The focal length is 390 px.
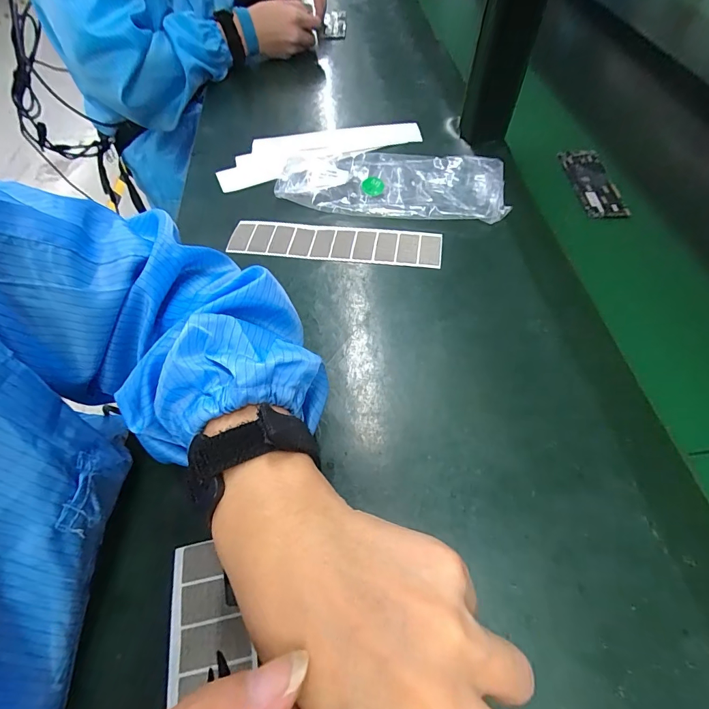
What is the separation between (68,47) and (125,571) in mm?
710

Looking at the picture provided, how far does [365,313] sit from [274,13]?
56.8 cm

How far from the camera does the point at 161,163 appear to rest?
2.530 ft

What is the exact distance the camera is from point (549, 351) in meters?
0.316

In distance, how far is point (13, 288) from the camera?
0.187 meters

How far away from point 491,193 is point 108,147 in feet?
2.645

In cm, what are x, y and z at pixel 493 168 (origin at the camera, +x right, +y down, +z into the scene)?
(15.2, -20.3, 42.2)

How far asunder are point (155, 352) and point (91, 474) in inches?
3.10

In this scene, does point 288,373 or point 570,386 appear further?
point 570,386

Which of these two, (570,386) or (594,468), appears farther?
(570,386)

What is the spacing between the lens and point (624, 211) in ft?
1.318

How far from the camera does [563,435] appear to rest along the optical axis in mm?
276

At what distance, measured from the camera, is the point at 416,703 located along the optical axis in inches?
4.36

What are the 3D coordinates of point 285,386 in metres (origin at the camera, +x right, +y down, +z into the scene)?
(-0.034, 0.016, 0.194)

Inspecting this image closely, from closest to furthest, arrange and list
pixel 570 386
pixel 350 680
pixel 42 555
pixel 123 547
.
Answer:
pixel 350 680
pixel 42 555
pixel 123 547
pixel 570 386

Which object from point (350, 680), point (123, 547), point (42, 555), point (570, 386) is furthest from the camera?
point (570, 386)

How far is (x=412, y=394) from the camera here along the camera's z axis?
0.998ft

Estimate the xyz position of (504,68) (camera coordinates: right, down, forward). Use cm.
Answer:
(26.2, -50.0, 67.7)

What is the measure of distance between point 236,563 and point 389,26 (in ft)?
3.176

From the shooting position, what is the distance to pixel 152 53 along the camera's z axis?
0.568 meters

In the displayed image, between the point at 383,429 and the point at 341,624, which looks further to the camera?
the point at 383,429

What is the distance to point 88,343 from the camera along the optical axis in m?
0.215

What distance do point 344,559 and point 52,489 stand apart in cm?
14.7
